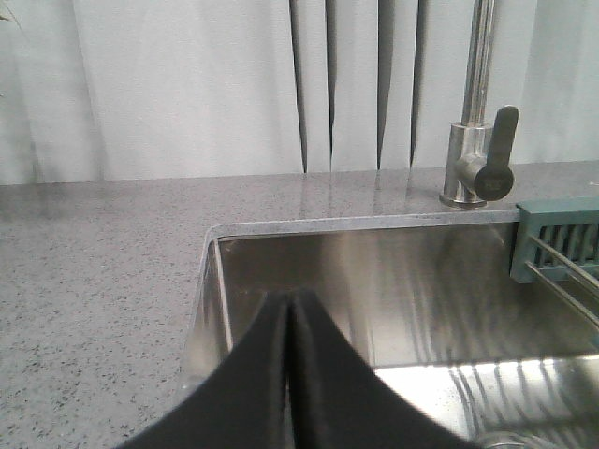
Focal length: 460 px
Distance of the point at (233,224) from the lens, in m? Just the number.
0.480

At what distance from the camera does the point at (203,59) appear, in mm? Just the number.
618

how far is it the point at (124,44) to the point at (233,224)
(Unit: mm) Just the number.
297

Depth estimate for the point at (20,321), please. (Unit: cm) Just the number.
34.1

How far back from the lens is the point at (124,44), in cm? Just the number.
59.5

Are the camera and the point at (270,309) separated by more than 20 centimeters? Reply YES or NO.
NO

